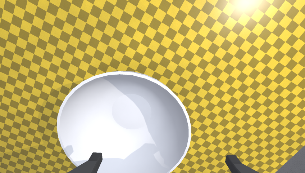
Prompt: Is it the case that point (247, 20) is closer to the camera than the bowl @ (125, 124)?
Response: Yes

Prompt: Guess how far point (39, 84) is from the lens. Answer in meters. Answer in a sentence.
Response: The depth of point (39, 84) is 0.214m.

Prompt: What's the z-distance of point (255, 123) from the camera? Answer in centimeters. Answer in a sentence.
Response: From the viewpoint of this photo, point (255, 123) is 23.4cm away.

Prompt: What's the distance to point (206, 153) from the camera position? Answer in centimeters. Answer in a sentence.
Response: The range from the camera to point (206, 153) is 25.3cm.

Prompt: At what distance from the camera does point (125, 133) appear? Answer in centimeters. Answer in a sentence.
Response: From where the picture was taken, point (125, 133) is about 23.3cm away.

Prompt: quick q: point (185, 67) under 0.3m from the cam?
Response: Yes

